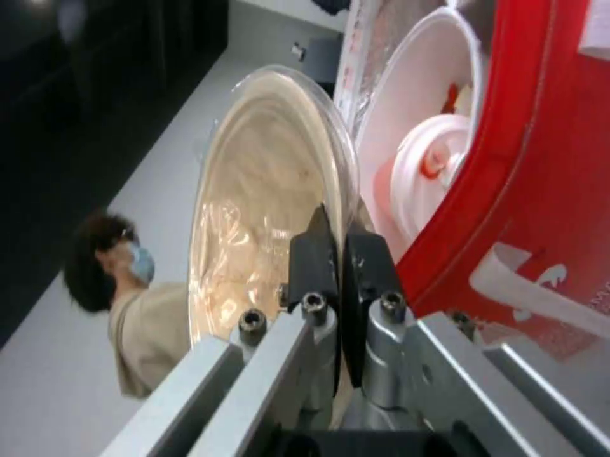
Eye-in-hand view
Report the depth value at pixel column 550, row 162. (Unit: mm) 149 mm
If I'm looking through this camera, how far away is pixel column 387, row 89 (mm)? 354 mm
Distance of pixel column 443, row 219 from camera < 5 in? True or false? false
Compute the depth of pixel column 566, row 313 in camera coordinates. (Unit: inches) 7.2 in
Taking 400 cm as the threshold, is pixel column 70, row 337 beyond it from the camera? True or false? false
